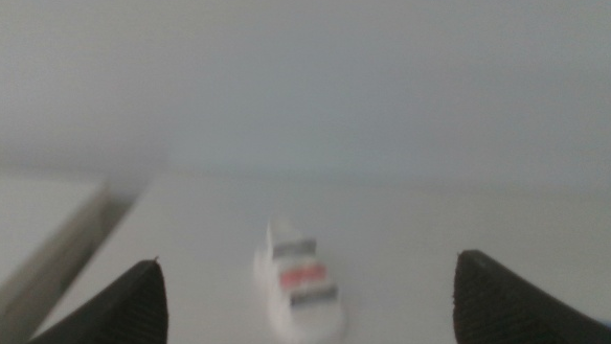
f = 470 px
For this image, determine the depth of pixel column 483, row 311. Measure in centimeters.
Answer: Approx. 10.2 centimeters.
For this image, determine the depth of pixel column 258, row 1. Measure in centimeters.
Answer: Approx. 56.1 centimeters.
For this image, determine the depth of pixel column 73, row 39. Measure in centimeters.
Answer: Approx. 58.7 centimeters.
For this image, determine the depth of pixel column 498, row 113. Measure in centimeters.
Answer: Approx. 61.6 centimeters.
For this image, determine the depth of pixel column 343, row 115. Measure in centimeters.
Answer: Approx. 61.8 centimeters.
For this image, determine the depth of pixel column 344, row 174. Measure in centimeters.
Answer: Approx. 65.4 centimeters.
